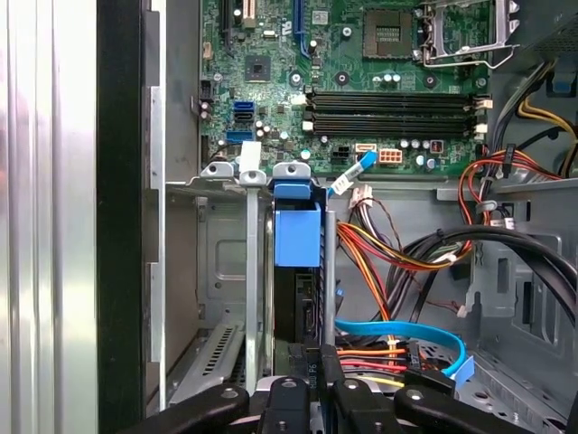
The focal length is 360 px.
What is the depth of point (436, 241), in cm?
26.6
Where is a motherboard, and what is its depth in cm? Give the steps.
Position in the image: (323, 80)
Edges: (200, 88), (486, 88)
Apparent size = 486 − 200 = 286 px
Real size ≈ 24.1 cm
Distance from the camera = focal length × real size ÷ apparent size = 360 × 24.1 ÷ 286 = 30.3 cm
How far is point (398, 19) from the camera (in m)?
0.299
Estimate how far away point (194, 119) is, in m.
0.296
